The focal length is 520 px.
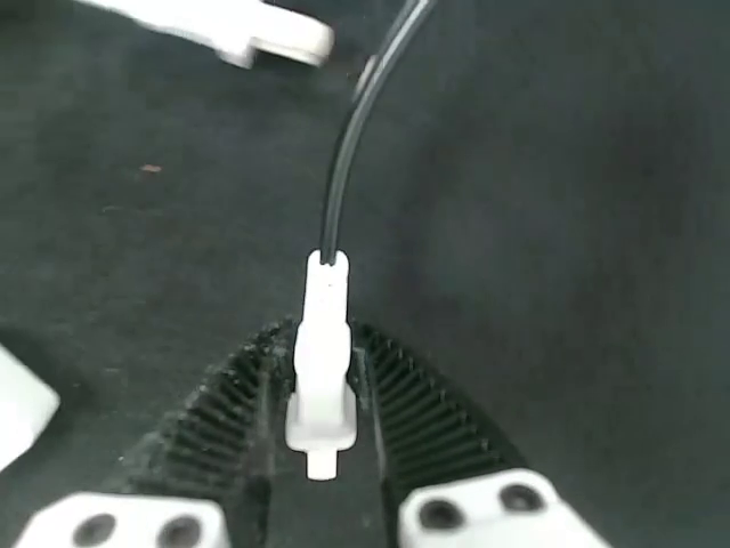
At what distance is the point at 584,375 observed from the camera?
16.4 cm

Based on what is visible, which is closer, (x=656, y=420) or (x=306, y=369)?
(x=306, y=369)

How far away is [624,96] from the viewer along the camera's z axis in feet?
0.46

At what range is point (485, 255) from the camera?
0.480ft

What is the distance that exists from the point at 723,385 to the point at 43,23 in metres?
0.22

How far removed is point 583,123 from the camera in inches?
5.49

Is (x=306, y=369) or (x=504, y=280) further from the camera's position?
(x=504, y=280)

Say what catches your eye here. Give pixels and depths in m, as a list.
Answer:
- blurred outlet (245, 34): 0.106 m

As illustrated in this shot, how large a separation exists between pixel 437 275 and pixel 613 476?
0.10 metres

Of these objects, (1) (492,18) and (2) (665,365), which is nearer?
(1) (492,18)

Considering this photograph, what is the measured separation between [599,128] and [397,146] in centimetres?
5.6

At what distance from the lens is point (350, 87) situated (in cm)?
12.7

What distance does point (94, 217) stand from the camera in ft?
0.41

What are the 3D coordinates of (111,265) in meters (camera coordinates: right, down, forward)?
(-0.062, 0.000, 0.131)

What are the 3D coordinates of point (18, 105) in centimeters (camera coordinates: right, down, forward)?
(-7.6, -3.6, 11.7)

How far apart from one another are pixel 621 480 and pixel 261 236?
0.487 feet

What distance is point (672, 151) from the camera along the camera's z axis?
5.74 inches

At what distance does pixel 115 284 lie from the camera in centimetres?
13.2
